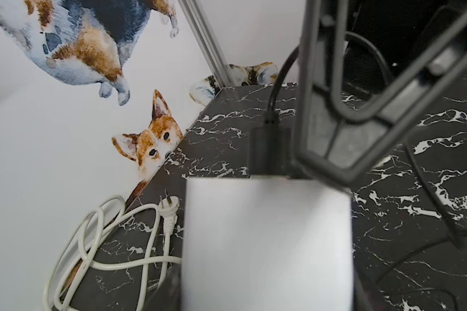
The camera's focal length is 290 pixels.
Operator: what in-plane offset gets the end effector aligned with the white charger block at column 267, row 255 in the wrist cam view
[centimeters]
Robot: Left 0.1 cm, up 2.8 cm
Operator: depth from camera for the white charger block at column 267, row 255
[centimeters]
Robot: 7.1 cm
